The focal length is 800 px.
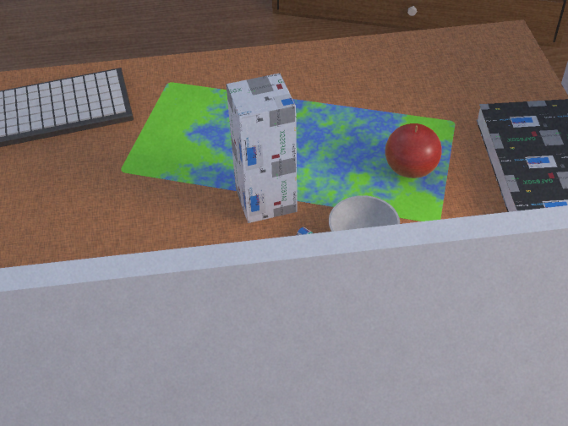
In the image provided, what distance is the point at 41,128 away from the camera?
1.248 m

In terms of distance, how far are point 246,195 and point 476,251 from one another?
564 mm

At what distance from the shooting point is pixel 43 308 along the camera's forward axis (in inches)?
21.08

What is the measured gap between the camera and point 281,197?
110.3 centimetres

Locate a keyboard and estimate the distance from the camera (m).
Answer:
[14, 116], 1.266 m

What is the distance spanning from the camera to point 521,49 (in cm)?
138.1

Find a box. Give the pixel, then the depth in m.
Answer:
(264, 146), 1.025 m

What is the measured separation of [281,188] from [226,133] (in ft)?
0.669

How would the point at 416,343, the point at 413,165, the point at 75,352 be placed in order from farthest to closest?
the point at 413,165, the point at 416,343, the point at 75,352

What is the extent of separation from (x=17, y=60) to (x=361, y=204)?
1701 millimetres

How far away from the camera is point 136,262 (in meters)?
0.531

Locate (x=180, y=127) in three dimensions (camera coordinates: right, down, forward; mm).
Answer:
(-165, -137, 1264)

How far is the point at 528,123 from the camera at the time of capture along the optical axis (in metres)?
1.203

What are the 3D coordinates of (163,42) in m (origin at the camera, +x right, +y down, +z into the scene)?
(-0.380, -0.537, 2.504)

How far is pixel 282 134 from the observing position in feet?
3.345

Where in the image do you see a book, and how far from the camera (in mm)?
[547, 155], 1157 mm

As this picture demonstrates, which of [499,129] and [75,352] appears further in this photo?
[499,129]

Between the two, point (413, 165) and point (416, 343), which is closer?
point (416, 343)

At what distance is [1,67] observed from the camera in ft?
7.999

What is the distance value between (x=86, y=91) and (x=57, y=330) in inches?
32.32
